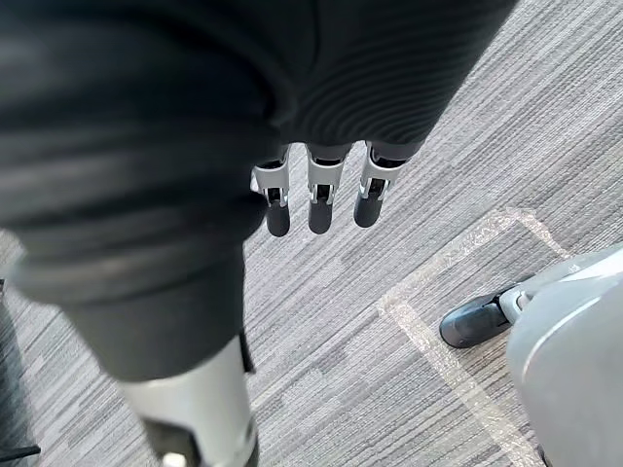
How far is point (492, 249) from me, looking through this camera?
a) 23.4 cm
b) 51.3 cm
b) 51.3 cm
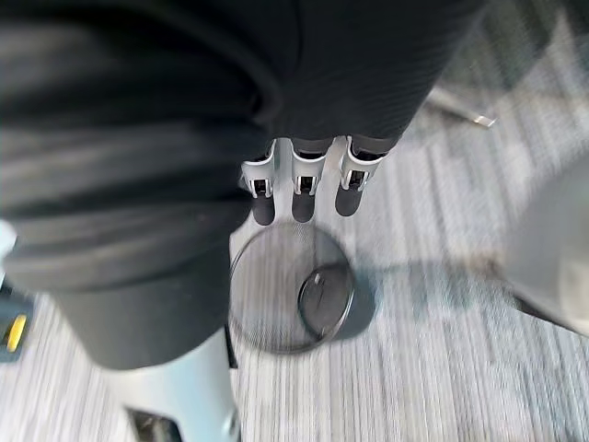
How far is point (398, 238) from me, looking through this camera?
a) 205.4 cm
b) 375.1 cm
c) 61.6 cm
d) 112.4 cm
c) 61.6 cm
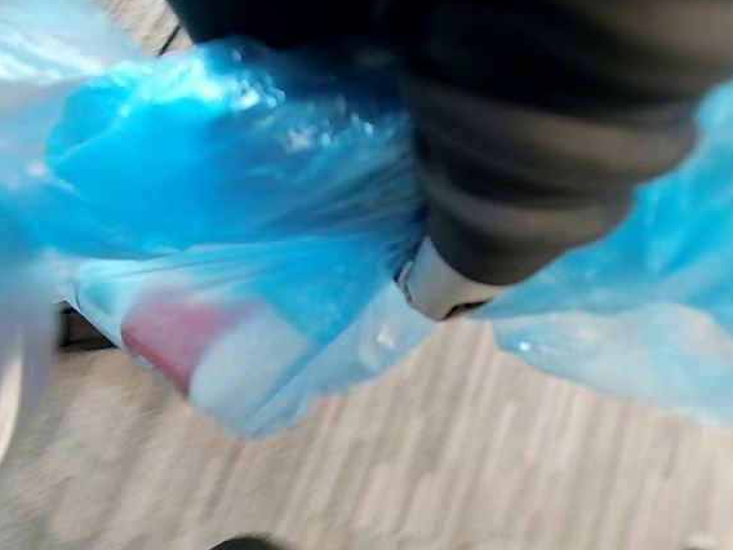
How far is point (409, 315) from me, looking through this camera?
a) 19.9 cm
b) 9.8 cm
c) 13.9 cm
c) 13.9 cm
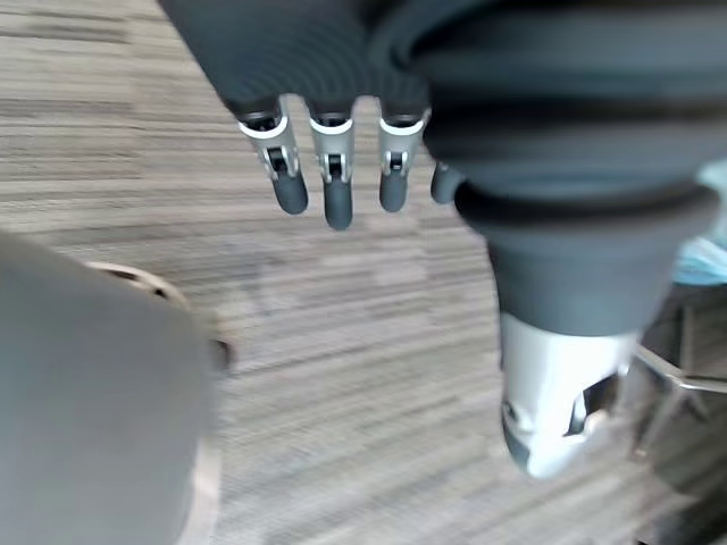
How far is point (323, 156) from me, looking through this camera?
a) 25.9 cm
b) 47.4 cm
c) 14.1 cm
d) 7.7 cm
c) 14.1 cm
